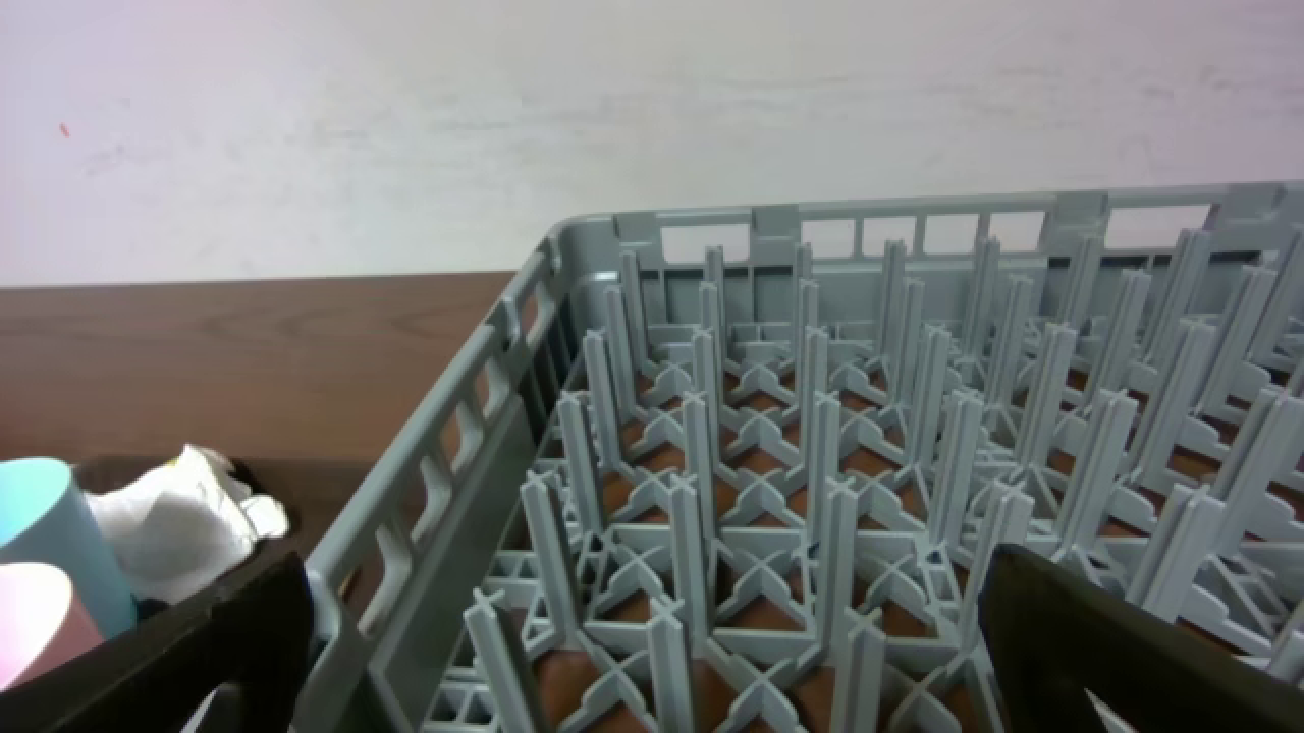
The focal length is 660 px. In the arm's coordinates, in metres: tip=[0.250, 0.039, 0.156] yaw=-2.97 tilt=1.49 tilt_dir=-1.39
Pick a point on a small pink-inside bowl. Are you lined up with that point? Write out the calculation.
Small pink-inside bowl: pixel (47, 628)
Going straight down, the gripper lands: below the picture
Gap right in the picture ≈ -0.198 m
Gap up in the picture ≈ 0.071 m
Picture right, in the arm's axes = (cos(yaw), sin(yaw)) = (cos(-2.97), sin(-2.97)) = (-0.985, -0.171)
Picture up, in the arm's axes = (-sin(yaw), cos(yaw)) = (0.171, -0.985)
Move = gap right * picture right + gap up * picture up = -0.198 * (-0.985, -0.171) + 0.071 * (0.171, -0.985) = (0.207, -0.036) m
New position = tip + move = (0.250, 0.039) + (0.207, -0.036) = (0.457, 0.003) m
Length of the move = sqrt(0.207^2 + (-0.036)^2) = 0.210 m
Lined up (within 0.02 m)? 0.210 >= 0.02, so no
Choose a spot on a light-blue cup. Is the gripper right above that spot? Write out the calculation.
Light-blue cup: pixel (51, 536)
Going straight down, the gripper lands: below the picture
Gap right in the picture ≈ -0.245 m
Gap up in the picture ≈ 0.122 m
Picture right, in the arm's axes = (cos(yaw), sin(yaw)) = (cos(-2.97), sin(-2.97)) = (-0.985, -0.171)
Picture up, in the arm's axes = (-sin(yaw), cos(yaw)) = (0.171, -0.985)
Move = gap right * picture right + gap up * picture up = -0.245 * (-0.985, -0.171) + 0.122 * (0.171, -0.985) = (0.262, -0.078) m
New position = tip + move = (0.250, 0.039) + (0.262, -0.078) = (0.512, -0.039) m
Length of the move = sqrt(0.262^2 + (-0.078)^2) = 0.273 m
Lined up (within 0.02 m)? 0.273 >= 0.02, so no
